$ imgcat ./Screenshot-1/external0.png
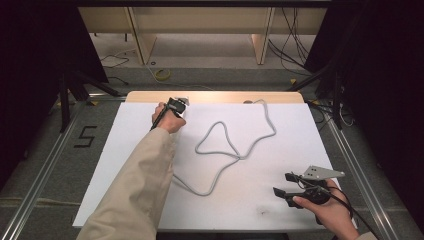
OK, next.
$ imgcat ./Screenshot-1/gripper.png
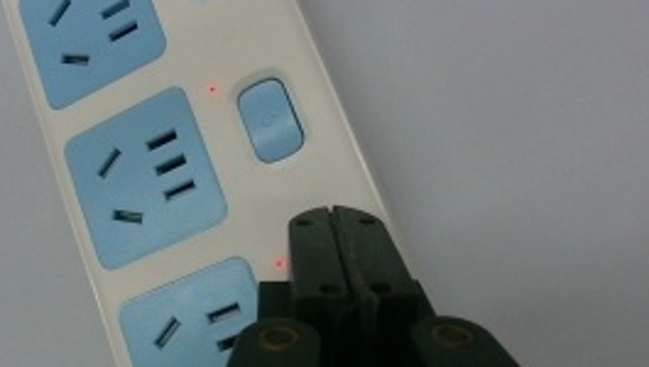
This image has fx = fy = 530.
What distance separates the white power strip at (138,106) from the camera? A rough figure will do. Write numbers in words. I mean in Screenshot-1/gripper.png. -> twelve centimetres
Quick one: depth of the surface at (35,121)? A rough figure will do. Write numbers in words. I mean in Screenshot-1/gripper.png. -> sixteen centimetres
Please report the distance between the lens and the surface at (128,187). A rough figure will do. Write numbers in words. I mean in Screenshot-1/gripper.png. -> twelve centimetres
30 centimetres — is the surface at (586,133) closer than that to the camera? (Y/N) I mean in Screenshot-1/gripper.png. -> Y
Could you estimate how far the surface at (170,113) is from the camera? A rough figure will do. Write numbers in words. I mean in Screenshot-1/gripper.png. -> twelve centimetres
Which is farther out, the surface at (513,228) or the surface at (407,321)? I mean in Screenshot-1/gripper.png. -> the surface at (513,228)
